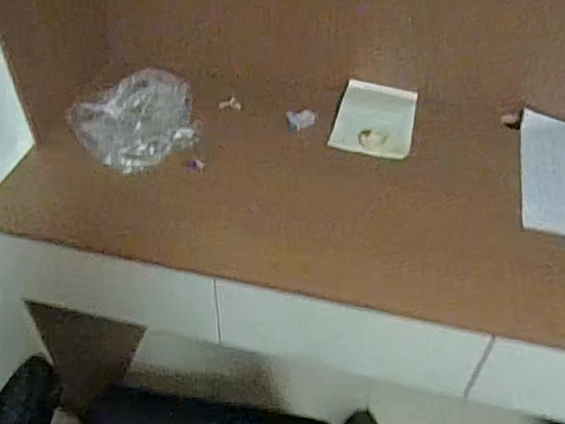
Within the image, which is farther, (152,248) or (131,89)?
(131,89)

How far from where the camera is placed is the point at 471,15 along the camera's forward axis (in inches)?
41.13

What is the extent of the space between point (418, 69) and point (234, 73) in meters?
0.350

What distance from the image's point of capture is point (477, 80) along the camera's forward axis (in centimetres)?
107.5

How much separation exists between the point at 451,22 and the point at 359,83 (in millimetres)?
196

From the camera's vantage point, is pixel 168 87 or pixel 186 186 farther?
pixel 168 87

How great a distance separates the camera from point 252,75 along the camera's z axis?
112.9 centimetres

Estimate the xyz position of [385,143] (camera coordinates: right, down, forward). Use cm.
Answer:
(17.3, -11.6, 96.6)

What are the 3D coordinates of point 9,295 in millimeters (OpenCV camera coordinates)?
(-458, 141, 939)

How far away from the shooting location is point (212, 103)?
104.2 centimetres

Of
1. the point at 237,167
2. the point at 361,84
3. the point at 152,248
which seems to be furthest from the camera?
the point at 361,84

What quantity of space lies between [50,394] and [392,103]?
752 mm

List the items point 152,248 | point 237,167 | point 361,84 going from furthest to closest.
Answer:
point 361,84, point 237,167, point 152,248

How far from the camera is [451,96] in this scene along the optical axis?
107.5 cm

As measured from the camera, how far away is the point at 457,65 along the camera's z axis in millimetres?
1064

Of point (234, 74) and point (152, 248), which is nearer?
point (152, 248)

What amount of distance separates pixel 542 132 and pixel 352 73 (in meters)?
0.353

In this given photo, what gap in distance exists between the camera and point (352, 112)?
1.019m

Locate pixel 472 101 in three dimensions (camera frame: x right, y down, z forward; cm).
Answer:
(35.4, -20.6, 108.1)

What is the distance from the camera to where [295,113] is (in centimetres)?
101.6

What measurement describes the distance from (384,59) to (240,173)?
36.3cm

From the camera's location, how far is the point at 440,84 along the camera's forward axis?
107.0cm

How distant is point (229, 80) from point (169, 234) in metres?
0.392
